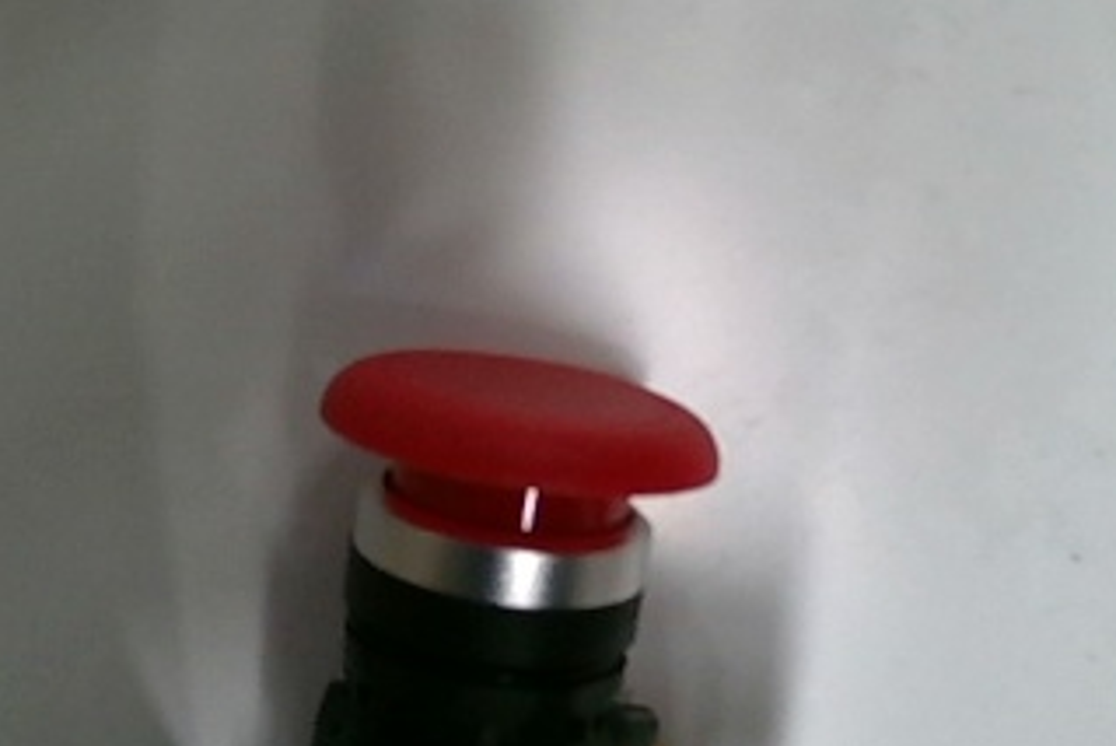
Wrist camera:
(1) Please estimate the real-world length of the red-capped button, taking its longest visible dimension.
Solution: 0.038 metres
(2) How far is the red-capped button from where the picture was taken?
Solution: 0.128 metres
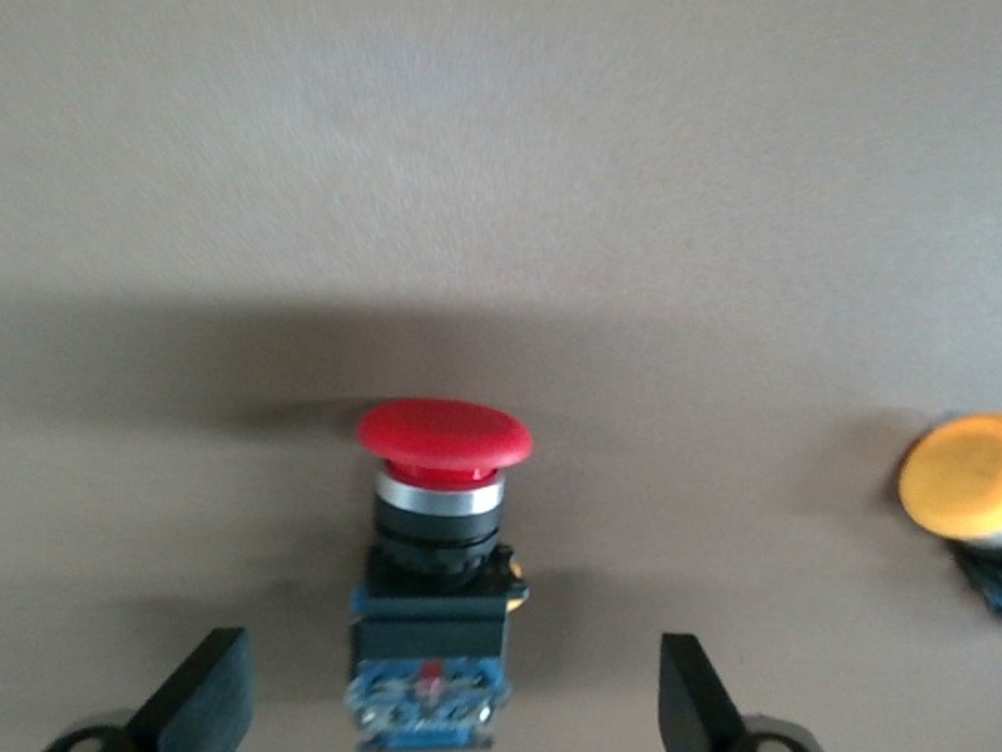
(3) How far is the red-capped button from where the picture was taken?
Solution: 0.153 metres
